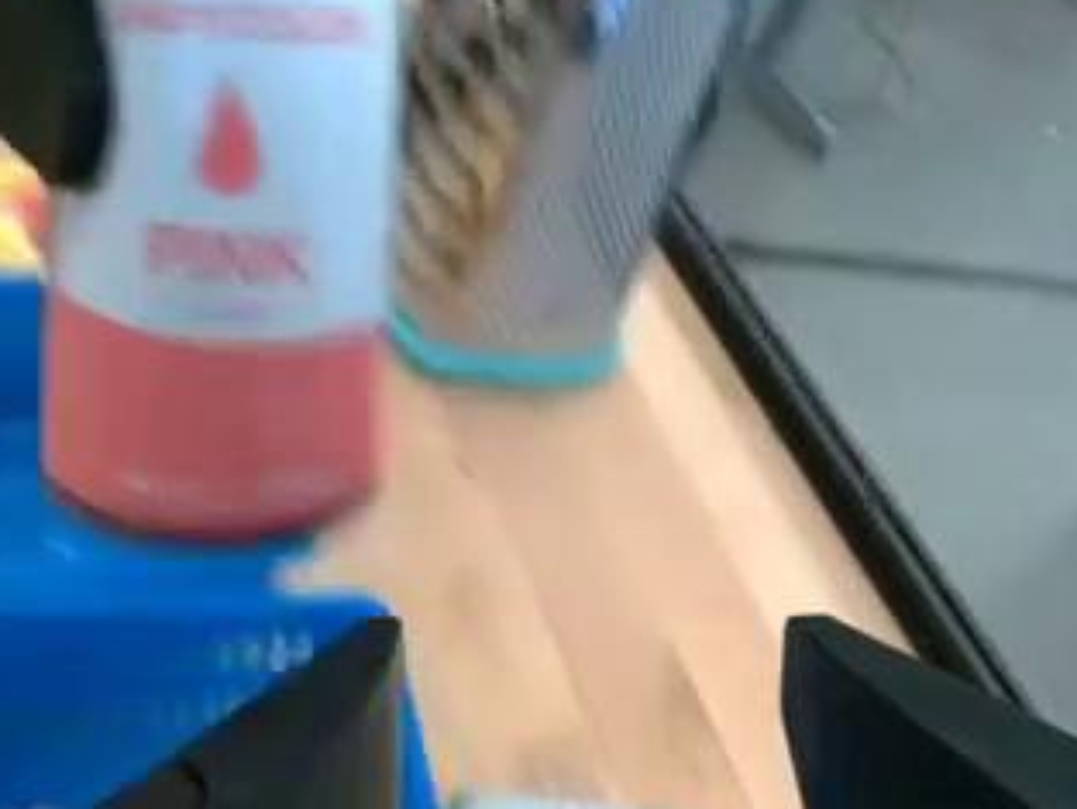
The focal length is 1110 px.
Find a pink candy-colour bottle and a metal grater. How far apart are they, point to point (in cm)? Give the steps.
Pink candy-colour bottle: pixel (221, 242), depth ≈ 9.1 cm
Metal grater: pixel (566, 46), depth ≈ 37.9 cm
Gap in the image plane ≈ 13.5 cm
Depth gap = 37.9 − 9.1 = 28.8 cm
Distance = √(gap in the image plane² + depth gap²) = √(13.5² + 28.8²) = 31.8 cm
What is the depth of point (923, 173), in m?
3.023
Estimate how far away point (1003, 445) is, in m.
2.236
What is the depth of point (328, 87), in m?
0.090
